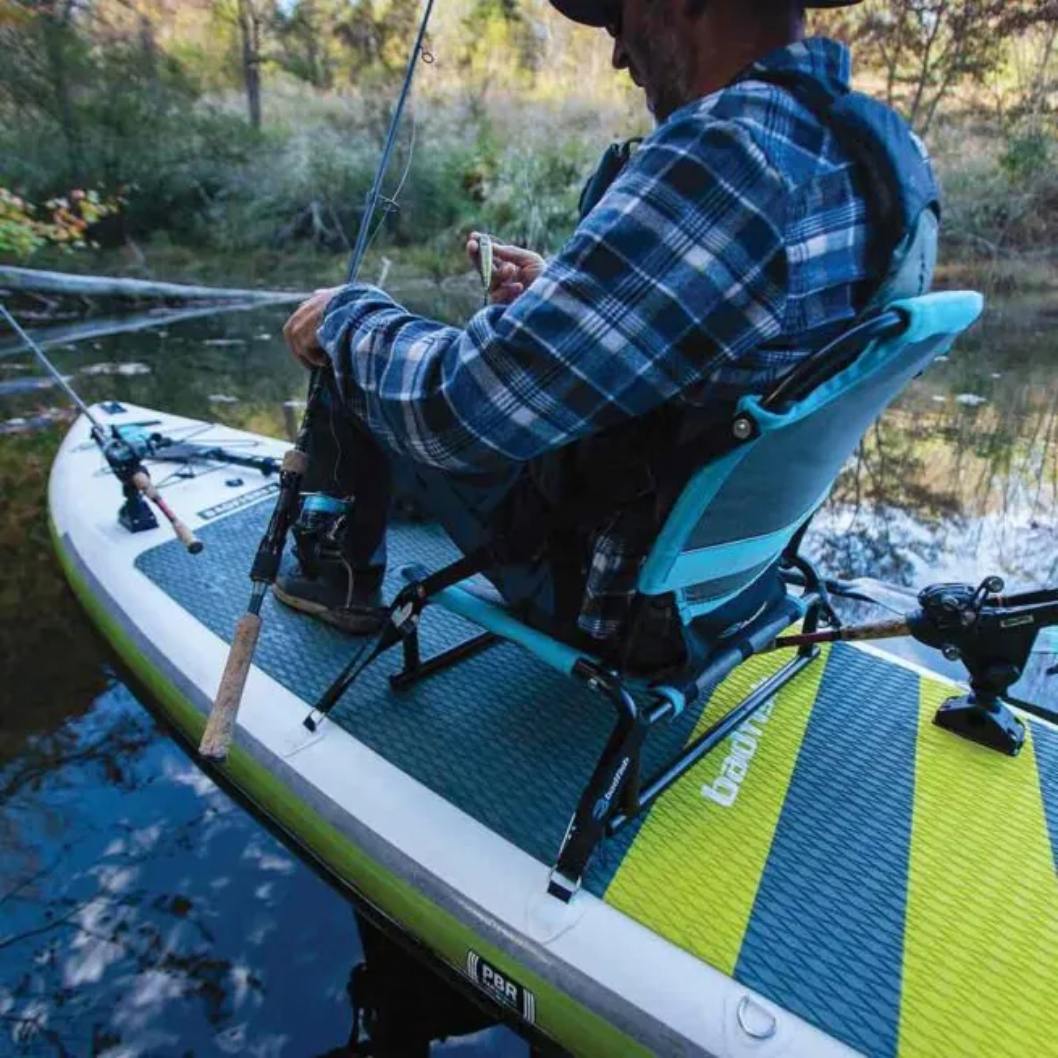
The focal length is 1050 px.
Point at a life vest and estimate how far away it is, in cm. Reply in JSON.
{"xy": [705, 430], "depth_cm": 111.0}
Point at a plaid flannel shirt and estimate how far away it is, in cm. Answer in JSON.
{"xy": [633, 299], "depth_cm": 101.4}
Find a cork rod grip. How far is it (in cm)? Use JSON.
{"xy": [230, 690], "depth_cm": 129.3}
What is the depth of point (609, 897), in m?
1.232
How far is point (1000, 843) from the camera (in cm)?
133.2
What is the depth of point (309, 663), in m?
1.640
